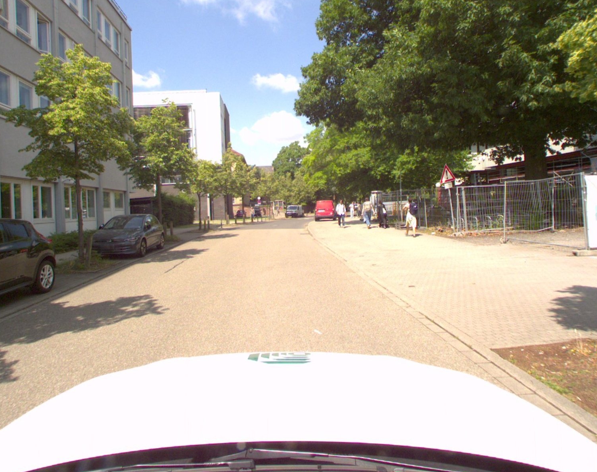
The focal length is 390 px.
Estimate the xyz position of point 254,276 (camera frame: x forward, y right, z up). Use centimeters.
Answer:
(853, -98, -87)

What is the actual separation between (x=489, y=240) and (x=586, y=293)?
26.9 ft

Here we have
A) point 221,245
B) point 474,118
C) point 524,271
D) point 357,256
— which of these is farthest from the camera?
point 474,118

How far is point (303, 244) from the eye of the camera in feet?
51.2

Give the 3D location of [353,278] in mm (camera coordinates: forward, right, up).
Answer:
(8183, 1102, -857)

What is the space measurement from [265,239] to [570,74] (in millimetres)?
15689

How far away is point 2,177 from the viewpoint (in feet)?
47.3

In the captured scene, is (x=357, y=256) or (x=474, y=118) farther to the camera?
(x=474, y=118)

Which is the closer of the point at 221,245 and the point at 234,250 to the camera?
the point at 234,250

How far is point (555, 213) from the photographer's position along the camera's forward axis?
2207cm

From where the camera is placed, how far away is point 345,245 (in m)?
14.6

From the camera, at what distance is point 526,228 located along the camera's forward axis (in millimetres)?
16509

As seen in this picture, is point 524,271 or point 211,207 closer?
point 524,271

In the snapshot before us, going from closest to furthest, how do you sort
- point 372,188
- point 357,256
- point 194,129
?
point 357,256
point 372,188
point 194,129

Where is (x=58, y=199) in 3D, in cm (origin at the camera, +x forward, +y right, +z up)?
(1817, -1179, 174)

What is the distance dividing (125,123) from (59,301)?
21.2 ft

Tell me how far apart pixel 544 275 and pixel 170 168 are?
1561 centimetres

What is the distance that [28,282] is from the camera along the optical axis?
7173mm

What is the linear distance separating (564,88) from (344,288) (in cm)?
456

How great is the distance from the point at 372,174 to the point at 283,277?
34134mm

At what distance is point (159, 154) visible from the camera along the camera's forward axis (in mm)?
17586

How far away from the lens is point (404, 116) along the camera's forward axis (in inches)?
663

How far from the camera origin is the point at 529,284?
7.01 m
